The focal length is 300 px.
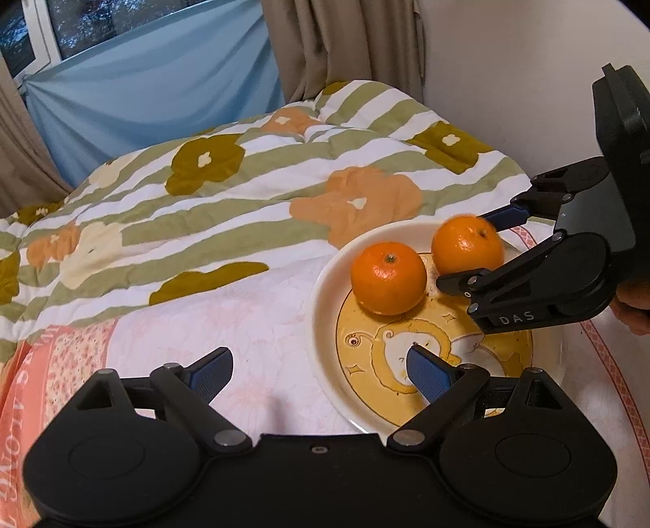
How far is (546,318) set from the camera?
115 mm

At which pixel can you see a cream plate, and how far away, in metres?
[325,284], 0.231 metres

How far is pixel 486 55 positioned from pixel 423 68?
398 millimetres

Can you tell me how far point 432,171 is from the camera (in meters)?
0.65

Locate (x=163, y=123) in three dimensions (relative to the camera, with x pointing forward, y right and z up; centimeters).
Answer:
(109.3, -70.3, 71.7)

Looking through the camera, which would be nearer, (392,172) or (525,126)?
(392,172)

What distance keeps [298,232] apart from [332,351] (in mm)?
398

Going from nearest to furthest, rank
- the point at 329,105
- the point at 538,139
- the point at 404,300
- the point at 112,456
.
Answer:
the point at 112,456
the point at 404,300
the point at 538,139
the point at 329,105

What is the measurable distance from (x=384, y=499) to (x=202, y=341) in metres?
0.24

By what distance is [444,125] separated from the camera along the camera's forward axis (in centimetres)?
77.0

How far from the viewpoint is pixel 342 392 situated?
0.18 m

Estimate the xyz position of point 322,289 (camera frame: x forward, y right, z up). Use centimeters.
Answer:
(22.8, 0.2, -0.5)

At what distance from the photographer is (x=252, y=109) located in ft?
3.94

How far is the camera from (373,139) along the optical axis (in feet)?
2.34

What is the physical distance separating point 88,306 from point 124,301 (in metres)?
0.13

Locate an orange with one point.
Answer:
[388, 279]

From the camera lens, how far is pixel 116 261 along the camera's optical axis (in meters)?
0.62

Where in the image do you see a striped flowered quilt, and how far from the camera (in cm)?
(243, 182), 69.7 cm

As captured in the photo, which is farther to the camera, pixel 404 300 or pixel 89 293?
pixel 89 293

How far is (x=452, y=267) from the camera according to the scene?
206 mm
